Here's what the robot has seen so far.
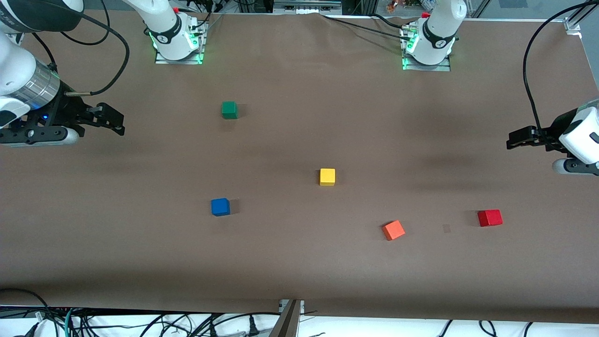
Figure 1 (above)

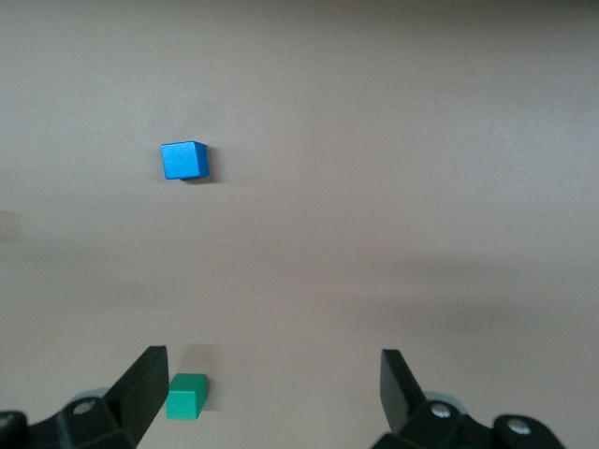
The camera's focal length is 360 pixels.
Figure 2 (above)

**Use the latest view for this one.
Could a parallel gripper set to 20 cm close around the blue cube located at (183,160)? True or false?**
true

